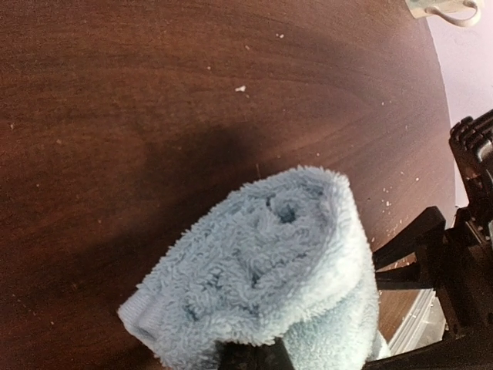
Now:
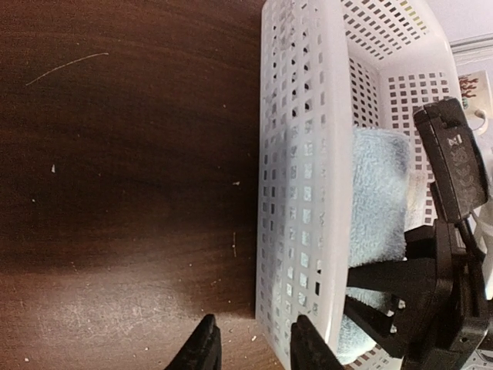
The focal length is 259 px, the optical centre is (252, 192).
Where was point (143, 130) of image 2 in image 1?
[75, 35]
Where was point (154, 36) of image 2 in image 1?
out of view
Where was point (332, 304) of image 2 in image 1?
moved
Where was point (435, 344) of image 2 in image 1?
on the gripper
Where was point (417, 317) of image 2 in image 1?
on the gripper
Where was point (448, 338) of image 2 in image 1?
on the gripper
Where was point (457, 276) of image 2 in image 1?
on the gripper
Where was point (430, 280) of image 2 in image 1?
on the gripper
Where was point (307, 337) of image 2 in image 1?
on the gripper
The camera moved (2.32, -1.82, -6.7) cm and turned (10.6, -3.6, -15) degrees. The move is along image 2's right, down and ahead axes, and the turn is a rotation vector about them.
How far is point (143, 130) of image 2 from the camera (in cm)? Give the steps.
In image 1: (75, 35)
Lens distortion: too large to triangulate
Depth by eye ≈ 14.6 cm
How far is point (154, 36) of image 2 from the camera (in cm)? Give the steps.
In image 1: out of view, so can't triangulate
Depth by eye ≈ 14.4 cm
